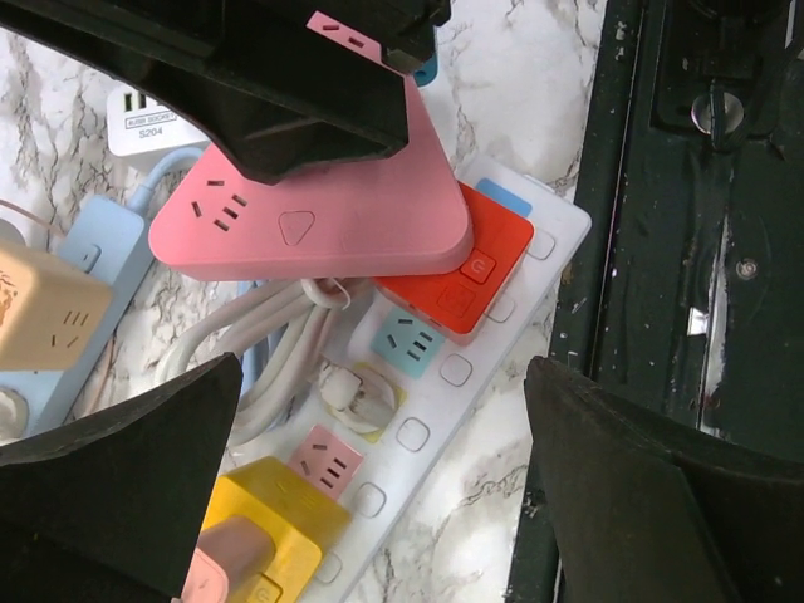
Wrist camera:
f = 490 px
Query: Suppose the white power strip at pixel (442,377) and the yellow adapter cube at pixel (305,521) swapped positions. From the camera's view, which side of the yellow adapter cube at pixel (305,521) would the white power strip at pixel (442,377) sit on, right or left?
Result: left
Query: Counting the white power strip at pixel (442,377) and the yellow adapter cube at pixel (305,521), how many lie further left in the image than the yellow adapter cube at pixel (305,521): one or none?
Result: none
